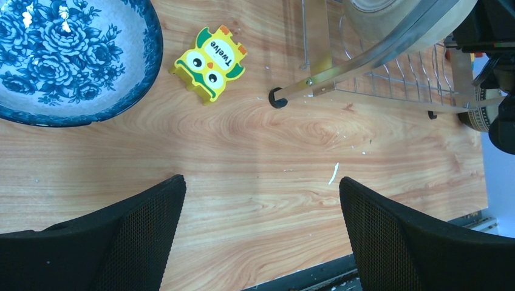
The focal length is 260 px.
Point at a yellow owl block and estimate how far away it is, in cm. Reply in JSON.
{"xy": [208, 66], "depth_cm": 24.0}
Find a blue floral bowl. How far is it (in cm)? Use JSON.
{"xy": [81, 45], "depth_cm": 19.2}
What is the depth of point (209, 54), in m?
0.242
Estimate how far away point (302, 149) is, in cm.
31.9
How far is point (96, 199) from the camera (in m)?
0.200
